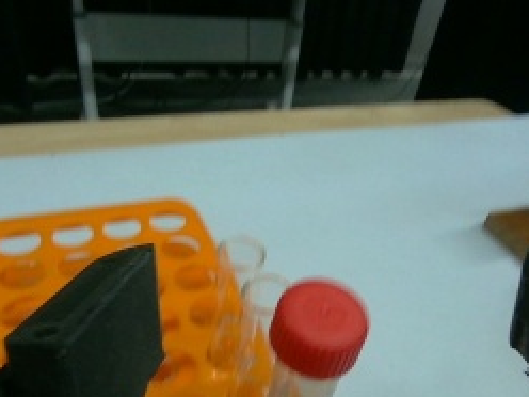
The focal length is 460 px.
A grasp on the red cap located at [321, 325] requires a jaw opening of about 0.8in.
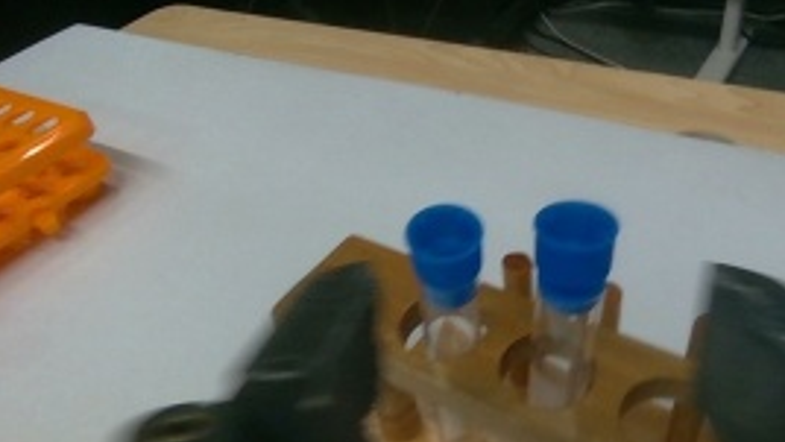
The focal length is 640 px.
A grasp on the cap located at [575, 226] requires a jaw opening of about 0.5in.
